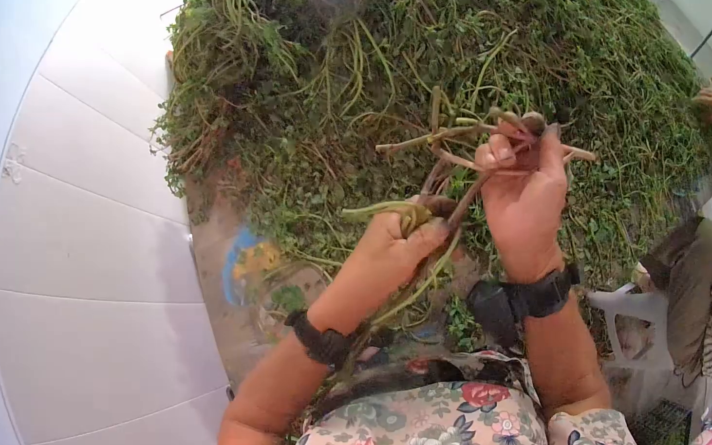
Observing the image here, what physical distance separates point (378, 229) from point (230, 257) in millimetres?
318

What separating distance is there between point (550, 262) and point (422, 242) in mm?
114

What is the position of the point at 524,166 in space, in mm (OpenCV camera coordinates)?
(151, -51, 235)

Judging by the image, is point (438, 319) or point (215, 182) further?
point (215, 182)

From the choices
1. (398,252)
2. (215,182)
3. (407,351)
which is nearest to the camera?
(398,252)

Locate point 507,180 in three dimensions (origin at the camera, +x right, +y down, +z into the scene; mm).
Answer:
(132, -38, 237)

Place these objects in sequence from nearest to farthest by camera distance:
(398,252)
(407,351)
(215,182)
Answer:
(398,252), (407,351), (215,182)

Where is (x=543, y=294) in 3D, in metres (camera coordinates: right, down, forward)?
(0.163, 0.063, 0.219)

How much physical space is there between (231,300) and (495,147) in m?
0.437

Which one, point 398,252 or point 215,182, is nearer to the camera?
point 398,252

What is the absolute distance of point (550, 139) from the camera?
20.3cm

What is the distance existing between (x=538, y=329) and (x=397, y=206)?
17.9cm

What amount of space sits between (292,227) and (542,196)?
0.344 meters

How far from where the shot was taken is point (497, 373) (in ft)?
0.991

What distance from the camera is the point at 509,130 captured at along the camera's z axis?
223 millimetres

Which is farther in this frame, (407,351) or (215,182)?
(215,182)

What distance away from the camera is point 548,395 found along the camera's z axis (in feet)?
0.713

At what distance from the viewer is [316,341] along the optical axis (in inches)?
9.85

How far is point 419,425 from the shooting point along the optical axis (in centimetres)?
21.6

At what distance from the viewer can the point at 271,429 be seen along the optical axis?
242 mm

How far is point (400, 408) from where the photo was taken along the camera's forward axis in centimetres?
24.8

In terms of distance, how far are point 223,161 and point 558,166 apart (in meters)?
0.522

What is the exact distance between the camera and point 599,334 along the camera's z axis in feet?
2.869
